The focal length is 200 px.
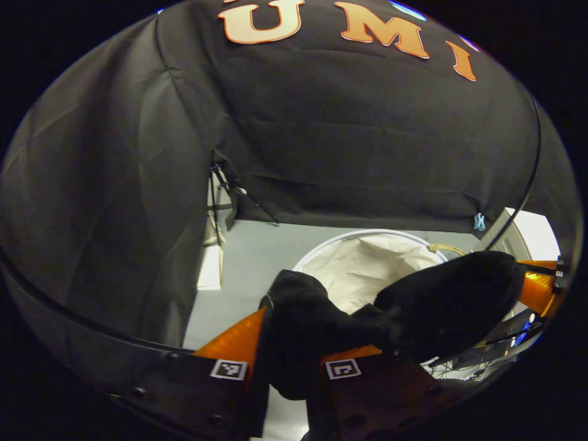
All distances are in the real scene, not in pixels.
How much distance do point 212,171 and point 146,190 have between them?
0.331 metres

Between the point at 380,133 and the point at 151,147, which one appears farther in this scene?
the point at 380,133

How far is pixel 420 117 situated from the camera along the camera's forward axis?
542 millimetres

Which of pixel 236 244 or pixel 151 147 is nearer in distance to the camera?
pixel 151 147

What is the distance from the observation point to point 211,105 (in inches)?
24.13

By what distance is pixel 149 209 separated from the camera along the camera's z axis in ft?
1.887

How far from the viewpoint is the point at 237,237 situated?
102.0cm

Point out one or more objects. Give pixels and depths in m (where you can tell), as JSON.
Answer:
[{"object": "grey floor", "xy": [255, 257], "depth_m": 0.937}, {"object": "round white laundry hamper", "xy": [365, 234], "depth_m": 0.451}, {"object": "black garment", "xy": [297, 318]}]

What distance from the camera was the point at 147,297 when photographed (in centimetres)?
54.5

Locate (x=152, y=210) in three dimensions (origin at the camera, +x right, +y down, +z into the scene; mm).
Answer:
(-523, -45, 588)

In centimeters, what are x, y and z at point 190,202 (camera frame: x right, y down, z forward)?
(-44.8, -9.0, 76.0)

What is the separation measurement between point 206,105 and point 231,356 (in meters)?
0.871

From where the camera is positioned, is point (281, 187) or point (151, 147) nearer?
point (151, 147)

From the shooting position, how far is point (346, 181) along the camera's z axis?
0.834m

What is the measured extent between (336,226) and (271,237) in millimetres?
351

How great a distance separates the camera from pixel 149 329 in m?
0.504

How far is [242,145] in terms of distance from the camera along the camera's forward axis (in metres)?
0.769

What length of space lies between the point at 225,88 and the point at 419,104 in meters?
0.752
